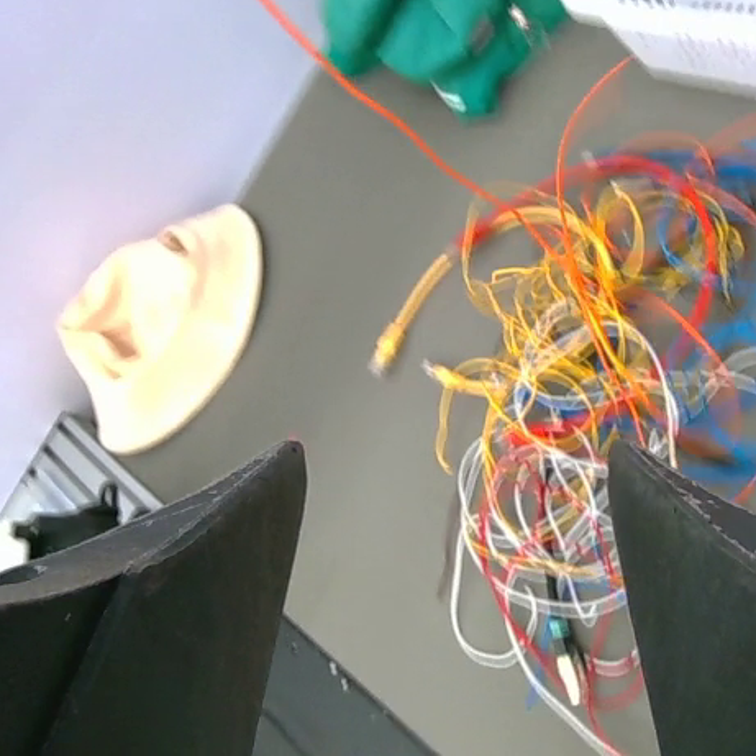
Check whether the tan mask at (153, 330) measures more than 30 centimeters from side to side.
(1) Yes
(2) No
Answer: 2
